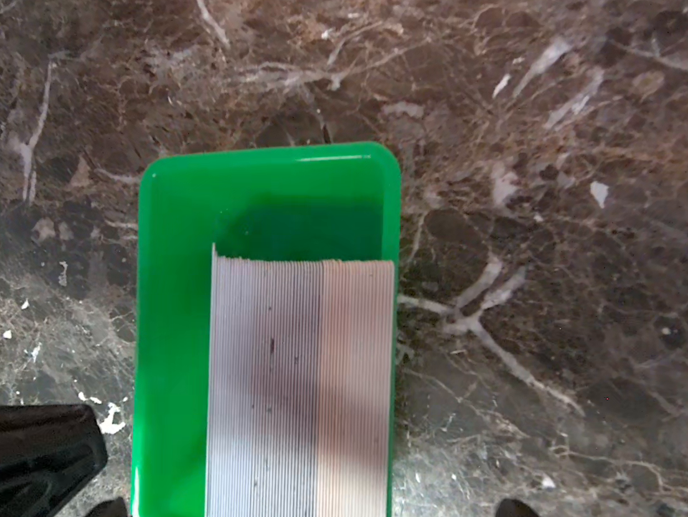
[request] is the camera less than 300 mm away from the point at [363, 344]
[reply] yes
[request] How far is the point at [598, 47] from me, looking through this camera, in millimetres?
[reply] Maybe 157 mm.
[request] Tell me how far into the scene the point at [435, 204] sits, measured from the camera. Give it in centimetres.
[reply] 16.6 cm.
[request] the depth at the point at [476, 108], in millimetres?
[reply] Maybe 165 mm.
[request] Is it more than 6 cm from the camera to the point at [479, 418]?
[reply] yes
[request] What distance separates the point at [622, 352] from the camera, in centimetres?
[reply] The depth is 14.9 cm.
